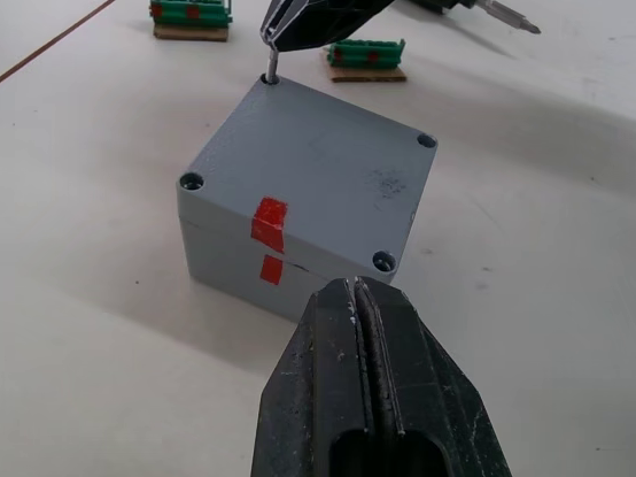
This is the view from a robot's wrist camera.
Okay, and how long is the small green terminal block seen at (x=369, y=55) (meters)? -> 0.048 meters.
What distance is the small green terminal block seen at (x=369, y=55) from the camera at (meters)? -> 0.280 meters.
